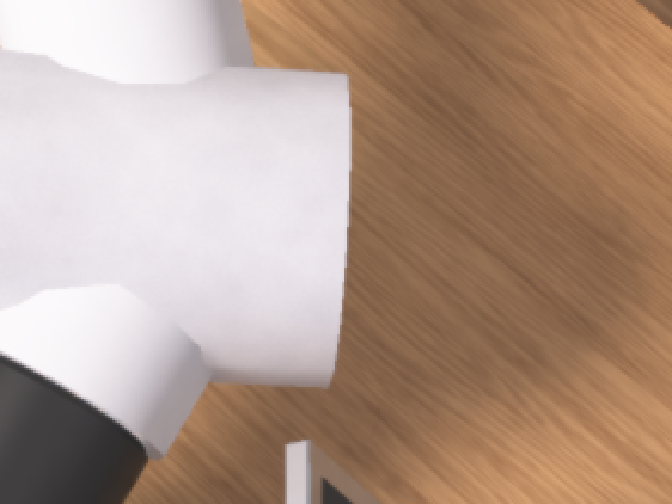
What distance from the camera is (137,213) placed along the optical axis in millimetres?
589

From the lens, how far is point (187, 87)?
611 millimetres

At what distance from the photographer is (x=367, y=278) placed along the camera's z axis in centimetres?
79.4

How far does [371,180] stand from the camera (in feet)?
2.69
